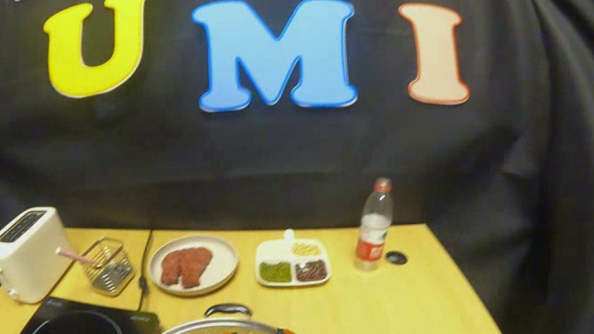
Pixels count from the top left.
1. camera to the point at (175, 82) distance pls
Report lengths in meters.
~0.586 m
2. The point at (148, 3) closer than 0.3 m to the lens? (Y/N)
N
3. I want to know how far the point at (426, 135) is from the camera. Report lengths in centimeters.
~67.4 cm
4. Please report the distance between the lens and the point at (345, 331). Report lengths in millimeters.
~426 mm
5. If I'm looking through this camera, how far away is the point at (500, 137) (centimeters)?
~67.1 cm
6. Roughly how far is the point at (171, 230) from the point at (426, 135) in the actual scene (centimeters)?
~71.6 cm
